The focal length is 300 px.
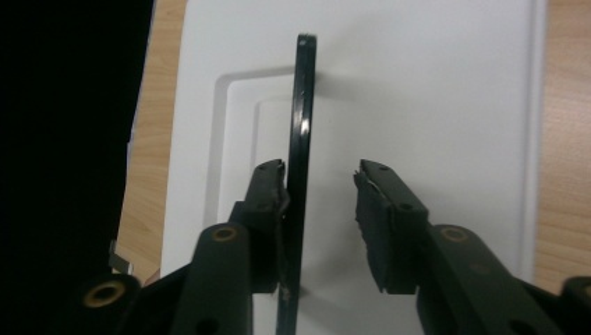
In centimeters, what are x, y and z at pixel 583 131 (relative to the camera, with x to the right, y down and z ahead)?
(19.4, -2.4, 20.3)

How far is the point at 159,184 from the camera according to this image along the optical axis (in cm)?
40.1

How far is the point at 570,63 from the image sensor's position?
20.8cm

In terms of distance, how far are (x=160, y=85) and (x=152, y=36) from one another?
7.5 cm

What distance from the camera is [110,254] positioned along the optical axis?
1.459 ft

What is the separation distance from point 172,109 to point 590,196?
1.373 ft

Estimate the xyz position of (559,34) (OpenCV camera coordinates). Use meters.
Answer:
(0.186, -0.093, 0.211)

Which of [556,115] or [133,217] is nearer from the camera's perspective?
[556,115]

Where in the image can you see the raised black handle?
(301, 126)

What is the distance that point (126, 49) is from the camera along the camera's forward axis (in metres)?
0.452

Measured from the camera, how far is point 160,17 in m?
0.415

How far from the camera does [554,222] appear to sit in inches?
8.16

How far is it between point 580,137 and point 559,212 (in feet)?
0.173

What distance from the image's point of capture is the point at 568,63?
208mm

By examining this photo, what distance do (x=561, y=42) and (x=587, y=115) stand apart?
0.177ft

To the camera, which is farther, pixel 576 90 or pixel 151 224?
pixel 151 224

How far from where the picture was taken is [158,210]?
0.400 m
